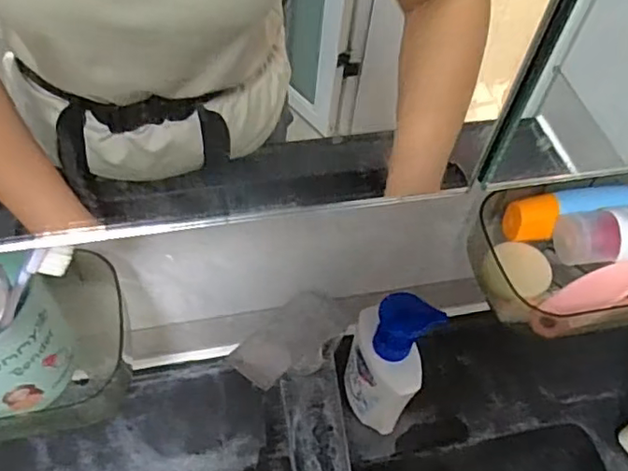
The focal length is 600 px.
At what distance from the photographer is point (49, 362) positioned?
0.349 metres

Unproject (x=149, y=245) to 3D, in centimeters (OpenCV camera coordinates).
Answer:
(-11.5, 0.7, 41.8)

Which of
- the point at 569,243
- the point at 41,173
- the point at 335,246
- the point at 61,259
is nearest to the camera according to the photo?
the point at 61,259

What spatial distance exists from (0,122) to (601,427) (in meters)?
0.607

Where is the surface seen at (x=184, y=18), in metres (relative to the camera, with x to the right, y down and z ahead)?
(-0.105, -0.177, 0.485)

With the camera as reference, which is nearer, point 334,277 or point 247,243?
point 247,243

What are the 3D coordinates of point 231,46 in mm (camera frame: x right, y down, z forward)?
(-74, -169, 534)

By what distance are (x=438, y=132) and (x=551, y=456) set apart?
33.1 cm

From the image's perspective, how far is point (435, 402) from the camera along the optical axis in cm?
56.9

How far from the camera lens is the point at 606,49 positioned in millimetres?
668

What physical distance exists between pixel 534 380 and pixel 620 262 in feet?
0.616

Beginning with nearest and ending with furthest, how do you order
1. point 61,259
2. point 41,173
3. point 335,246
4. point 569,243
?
point 61,259, point 569,243, point 335,246, point 41,173

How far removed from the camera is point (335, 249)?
0.489 metres

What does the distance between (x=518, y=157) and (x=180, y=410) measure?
57.1cm

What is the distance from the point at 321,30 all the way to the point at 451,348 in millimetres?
1303

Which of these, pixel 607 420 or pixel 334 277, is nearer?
pixel 334 277

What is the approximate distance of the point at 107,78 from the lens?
51.2 centimetres

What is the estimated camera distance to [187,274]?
460 millimetres

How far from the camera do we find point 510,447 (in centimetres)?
62.1

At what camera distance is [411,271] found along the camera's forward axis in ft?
1.745

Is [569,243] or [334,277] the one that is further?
[334,277]

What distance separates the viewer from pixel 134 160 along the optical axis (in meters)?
0.650

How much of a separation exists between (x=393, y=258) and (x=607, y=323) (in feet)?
0.550
